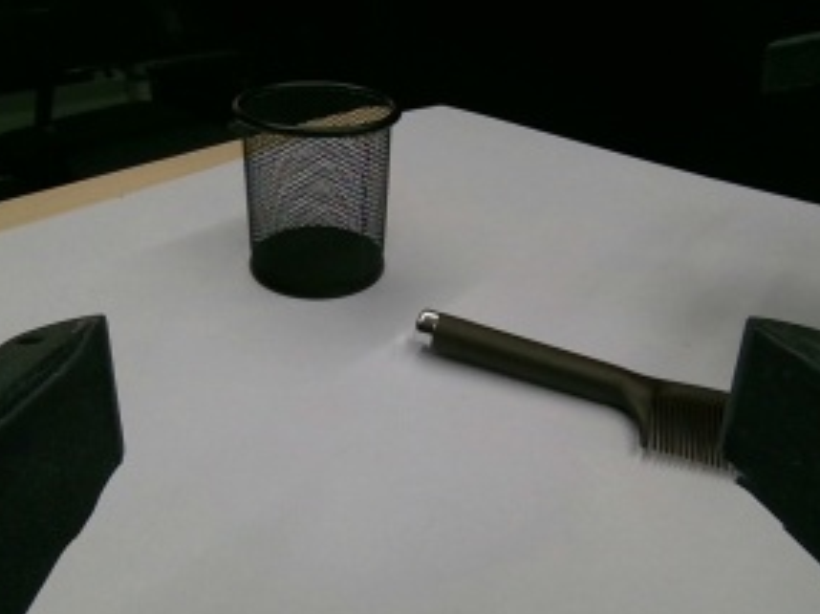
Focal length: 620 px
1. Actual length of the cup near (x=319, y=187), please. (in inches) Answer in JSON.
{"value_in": 5.0}
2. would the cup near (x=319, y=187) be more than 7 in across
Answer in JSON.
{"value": false}
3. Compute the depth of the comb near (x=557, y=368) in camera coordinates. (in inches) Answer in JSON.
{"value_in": 11.6}
